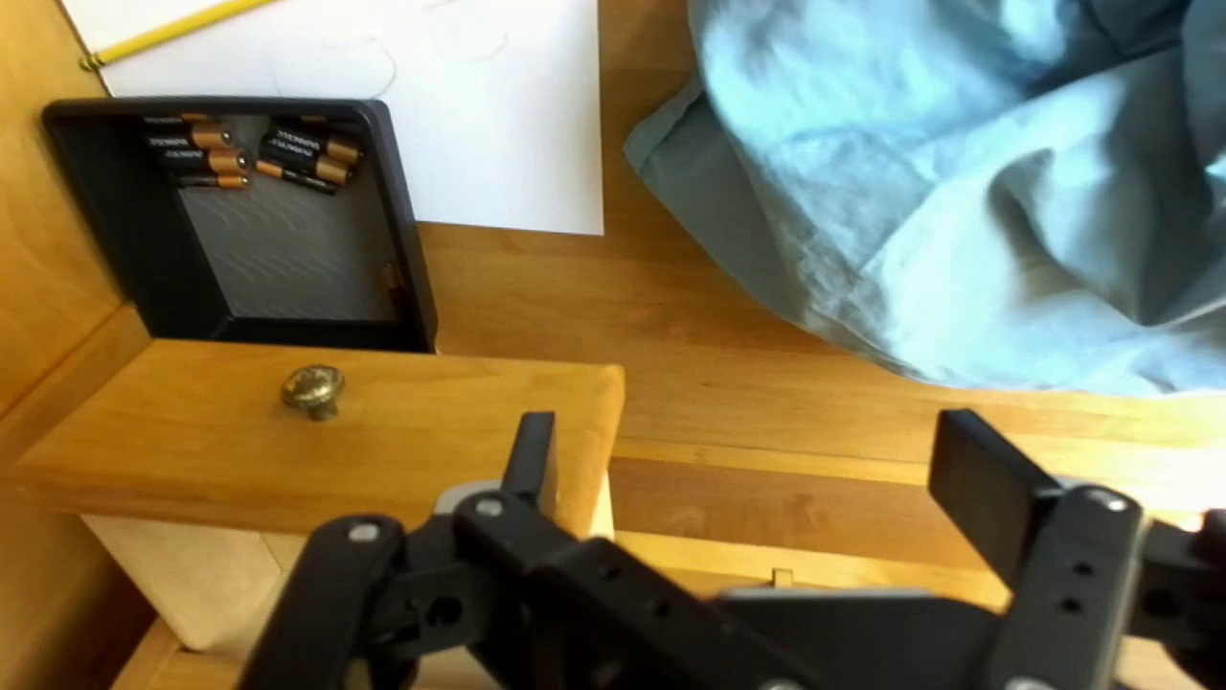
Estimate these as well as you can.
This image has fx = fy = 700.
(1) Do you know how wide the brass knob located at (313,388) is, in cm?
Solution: Somewhere near 1.9 centimetres.
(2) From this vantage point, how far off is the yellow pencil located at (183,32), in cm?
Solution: That's 36.0 centimetres.
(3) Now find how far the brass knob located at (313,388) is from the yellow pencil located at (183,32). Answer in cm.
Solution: Roughly 23.8 centimetres.
